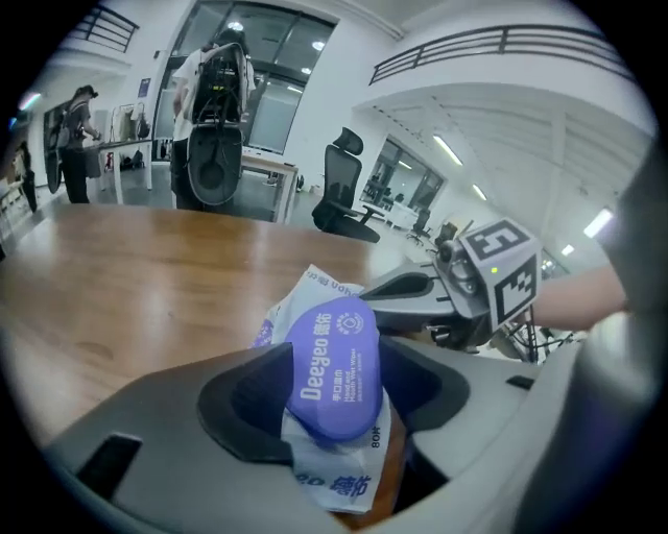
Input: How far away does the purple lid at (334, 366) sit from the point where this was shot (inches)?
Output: 3.5
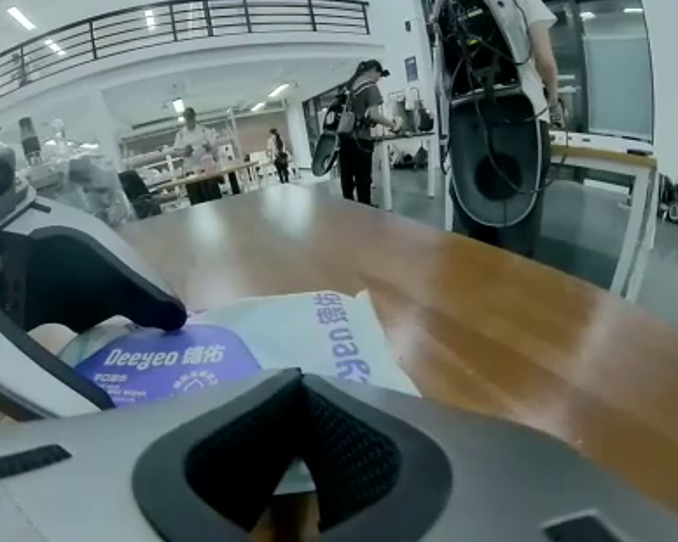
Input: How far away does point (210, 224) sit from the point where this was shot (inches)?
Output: 18.2
